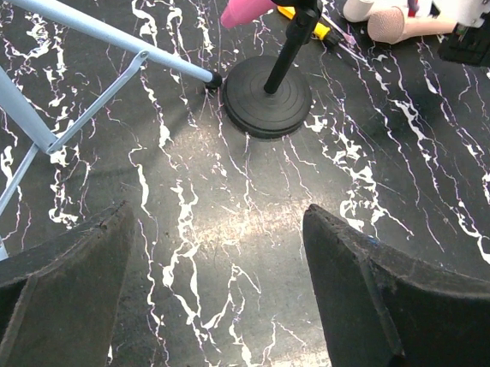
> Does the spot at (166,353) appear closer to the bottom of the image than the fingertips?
yes
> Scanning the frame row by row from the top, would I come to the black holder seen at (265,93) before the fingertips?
yes
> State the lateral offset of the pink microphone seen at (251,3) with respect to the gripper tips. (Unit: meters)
0.028 m right
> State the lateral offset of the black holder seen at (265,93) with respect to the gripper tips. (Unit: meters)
0.055 m right
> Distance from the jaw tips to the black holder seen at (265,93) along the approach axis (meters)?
about 0.275 m
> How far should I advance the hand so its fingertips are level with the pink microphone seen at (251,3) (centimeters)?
about 24.9 cm
